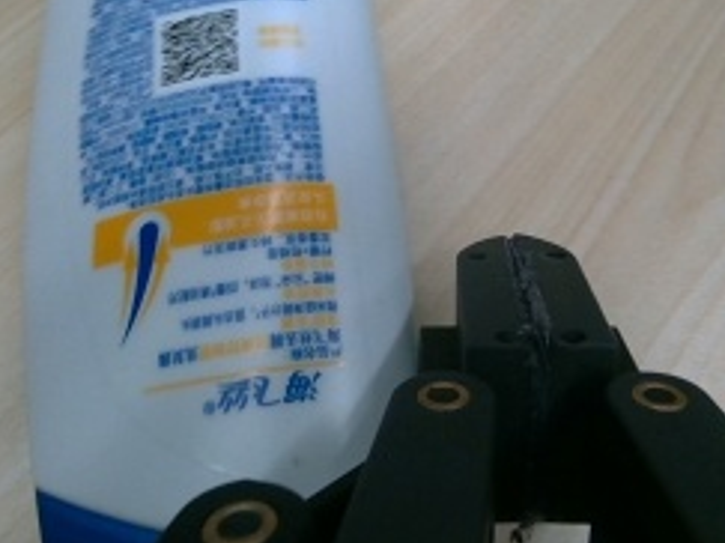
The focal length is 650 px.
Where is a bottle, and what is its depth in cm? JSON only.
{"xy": [219, 275], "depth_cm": 9.2}
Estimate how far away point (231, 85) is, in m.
0.100
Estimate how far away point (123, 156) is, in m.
0.098
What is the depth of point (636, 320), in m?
0.131
